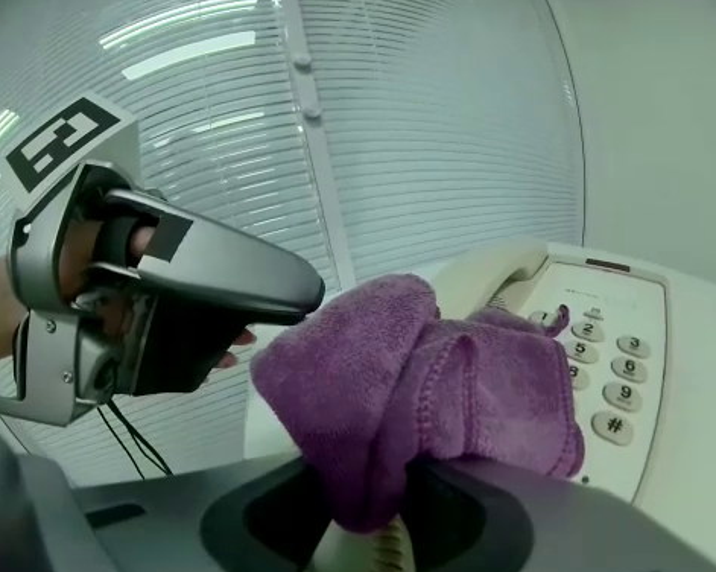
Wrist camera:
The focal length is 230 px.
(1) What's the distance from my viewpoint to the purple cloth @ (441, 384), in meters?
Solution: 0.075 meters
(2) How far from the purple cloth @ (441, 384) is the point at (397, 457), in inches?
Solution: 1.3 inches
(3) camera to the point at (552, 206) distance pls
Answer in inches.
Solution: 27.4 inches
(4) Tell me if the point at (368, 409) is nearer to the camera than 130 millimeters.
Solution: yes
